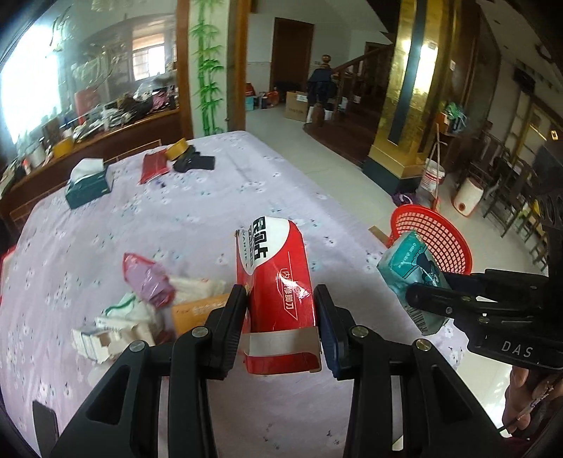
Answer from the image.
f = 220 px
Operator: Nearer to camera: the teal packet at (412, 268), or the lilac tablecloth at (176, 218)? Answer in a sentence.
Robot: The teal packet sits closer.
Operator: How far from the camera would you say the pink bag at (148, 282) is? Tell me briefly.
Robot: Estimated at 8.3in.
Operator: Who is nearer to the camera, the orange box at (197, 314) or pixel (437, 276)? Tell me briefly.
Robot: Going with pixel (437, 276).
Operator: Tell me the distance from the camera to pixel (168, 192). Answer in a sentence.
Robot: That's 17.2in.
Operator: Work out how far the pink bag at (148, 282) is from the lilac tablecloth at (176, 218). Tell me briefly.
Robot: roughly 7.7in
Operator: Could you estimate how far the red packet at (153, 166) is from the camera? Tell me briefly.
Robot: Roughly 19.4in.
